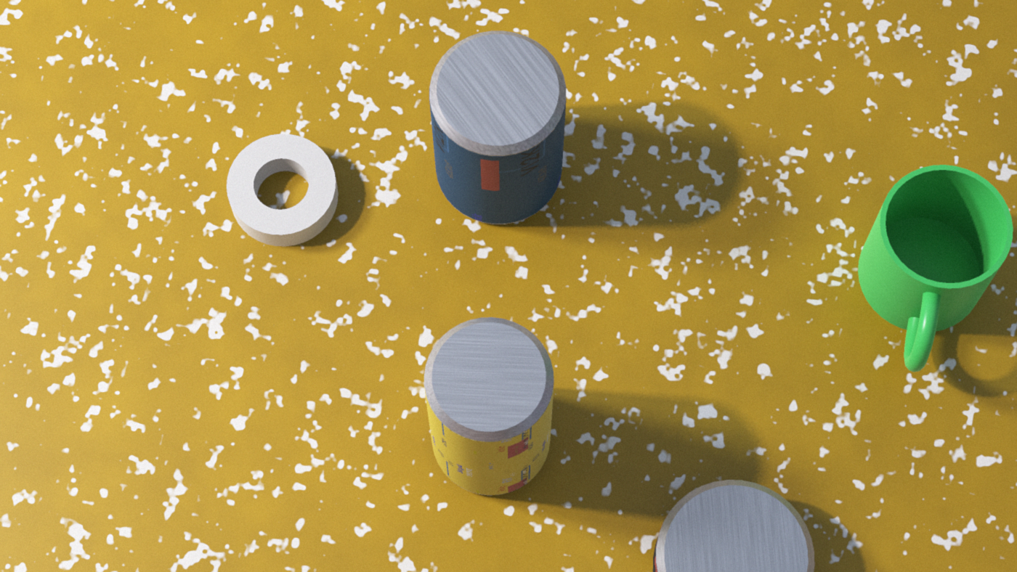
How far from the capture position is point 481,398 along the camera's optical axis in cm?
104.9

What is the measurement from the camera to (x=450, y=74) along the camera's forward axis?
1122 mm

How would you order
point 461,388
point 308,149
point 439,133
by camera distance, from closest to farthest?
point 461,388 < point 439,133 < point 308,149

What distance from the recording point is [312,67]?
1.245m

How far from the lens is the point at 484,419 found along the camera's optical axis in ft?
3.429

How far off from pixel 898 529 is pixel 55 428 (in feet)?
1.555

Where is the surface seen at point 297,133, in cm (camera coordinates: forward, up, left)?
(123.0, 9.0, 12.5)

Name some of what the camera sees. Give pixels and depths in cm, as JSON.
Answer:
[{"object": "mug", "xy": [936, 245], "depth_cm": 120.2}, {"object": "can", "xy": [498, 126], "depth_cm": 111.2}]

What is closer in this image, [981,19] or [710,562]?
[710,562]

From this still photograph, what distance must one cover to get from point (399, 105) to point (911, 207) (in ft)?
1.001

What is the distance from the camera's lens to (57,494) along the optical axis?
115.8cm

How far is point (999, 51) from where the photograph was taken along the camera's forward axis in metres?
1.247

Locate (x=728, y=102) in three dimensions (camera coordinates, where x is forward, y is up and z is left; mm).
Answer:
(1236, 109, -131)

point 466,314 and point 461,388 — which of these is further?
point 466,314

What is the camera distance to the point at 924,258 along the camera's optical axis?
1.199 m

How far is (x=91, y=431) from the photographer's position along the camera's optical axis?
1.170 m

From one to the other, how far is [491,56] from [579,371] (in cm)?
18.8

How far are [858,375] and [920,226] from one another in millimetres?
98
